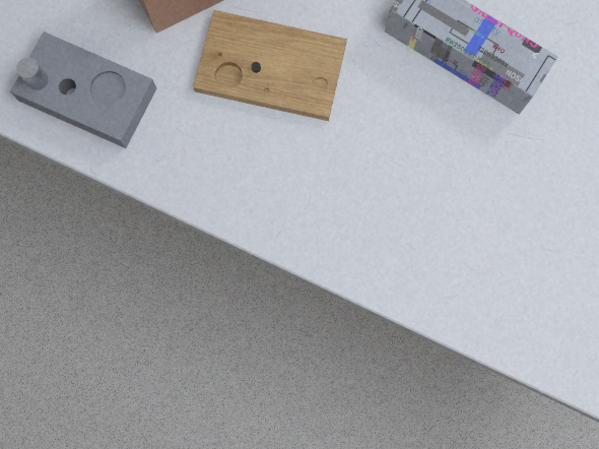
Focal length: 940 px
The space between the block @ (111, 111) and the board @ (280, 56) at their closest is 0.04 metres.
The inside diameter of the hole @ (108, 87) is 0.04 metres.
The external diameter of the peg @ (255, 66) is 0.01 metres.
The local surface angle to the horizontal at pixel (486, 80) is 90 deg.
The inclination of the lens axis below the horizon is 80 deg.
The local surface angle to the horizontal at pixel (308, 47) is 0 deg.
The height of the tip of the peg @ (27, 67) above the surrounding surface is 0.04 metres.
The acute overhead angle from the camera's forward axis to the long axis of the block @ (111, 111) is 66 deg.
